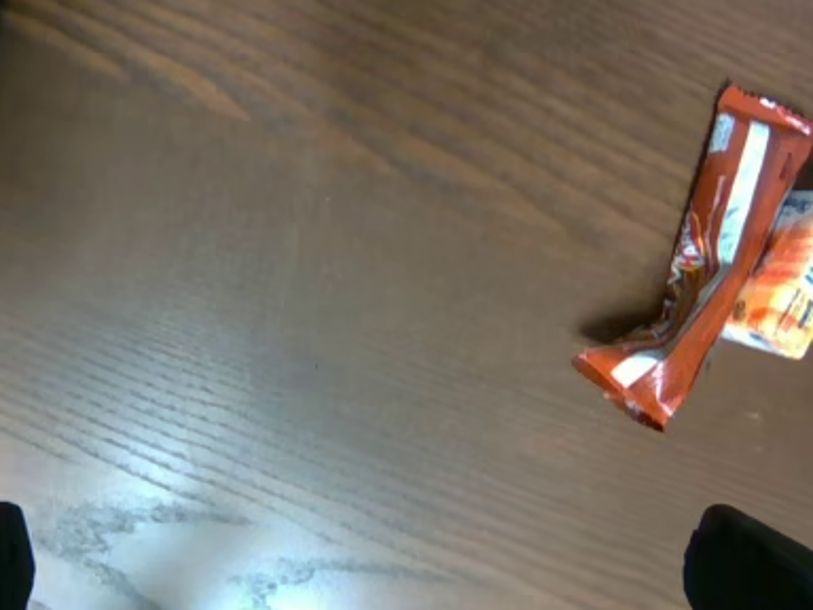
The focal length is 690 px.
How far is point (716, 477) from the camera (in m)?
0.357
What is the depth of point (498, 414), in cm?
34.5
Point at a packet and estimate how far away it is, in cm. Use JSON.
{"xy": [640, 369], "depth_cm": 31.3}
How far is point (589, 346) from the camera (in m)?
0.346
